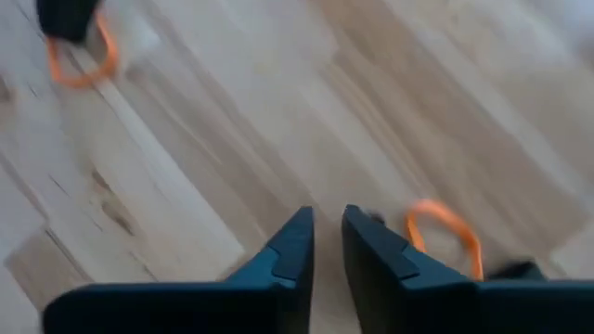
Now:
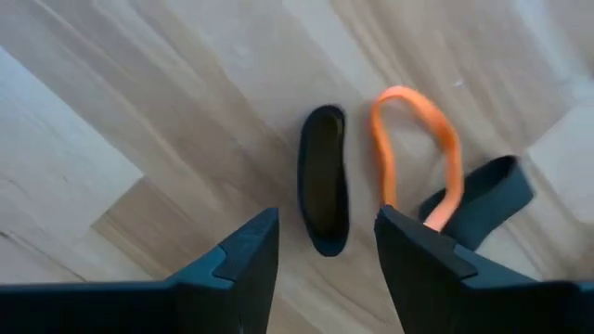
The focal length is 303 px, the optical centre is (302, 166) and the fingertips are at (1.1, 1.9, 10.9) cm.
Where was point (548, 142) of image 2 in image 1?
[573, 248]
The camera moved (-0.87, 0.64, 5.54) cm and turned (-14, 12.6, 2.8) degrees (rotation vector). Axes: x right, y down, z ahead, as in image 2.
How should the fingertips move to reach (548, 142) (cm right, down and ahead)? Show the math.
Match in image 1: (573, 248)
Lens distortion: small
With the camera's turn undone = (573, 248) rotated by (14, -12.6, -2.8) degrees = (468, 156)
Shift in x = 468 - 548 = -80 px
Pixels from centre = 468 - 302 = 166 px
Depth = (focal length * move right - pixels from centre * move ahead) / shift = (303 * (-0.87) - 166 * 5.54) / (-80) = (-263.61 - 919.64) / (-80) = -1183.25 / (-80) = 14.8 cm
Right of the camera: about 12.2 cm
Down from the camera: about -1.2 cm
Offset = (right, down, depth) - fingertips = (12.2, -1.2, 14.8) - (1.1, 1.9, 10.9) = (11.1, -3.1, 3.9) cm
Between the fingers? no
